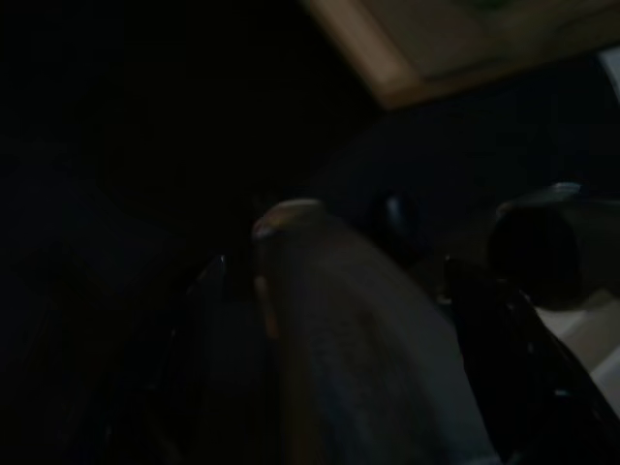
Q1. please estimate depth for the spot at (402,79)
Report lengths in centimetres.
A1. 49.0 centimetres

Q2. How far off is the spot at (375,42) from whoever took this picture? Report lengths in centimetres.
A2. 47.9 centimetres

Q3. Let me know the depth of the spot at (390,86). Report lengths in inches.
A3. 20.3 inches

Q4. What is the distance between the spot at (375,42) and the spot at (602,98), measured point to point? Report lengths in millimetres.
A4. 580 millimetres

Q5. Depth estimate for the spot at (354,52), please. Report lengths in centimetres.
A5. 50.1 centimetres

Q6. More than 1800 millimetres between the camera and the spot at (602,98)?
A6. no

